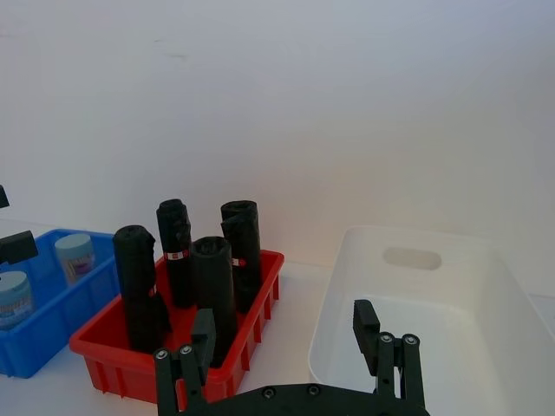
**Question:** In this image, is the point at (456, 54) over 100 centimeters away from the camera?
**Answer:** no

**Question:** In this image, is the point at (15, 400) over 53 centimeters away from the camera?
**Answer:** no

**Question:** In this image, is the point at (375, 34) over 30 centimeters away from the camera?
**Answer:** yes

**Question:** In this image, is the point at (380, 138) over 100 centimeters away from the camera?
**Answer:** no

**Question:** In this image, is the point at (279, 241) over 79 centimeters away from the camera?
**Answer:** no

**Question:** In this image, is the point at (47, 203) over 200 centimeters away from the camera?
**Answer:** no

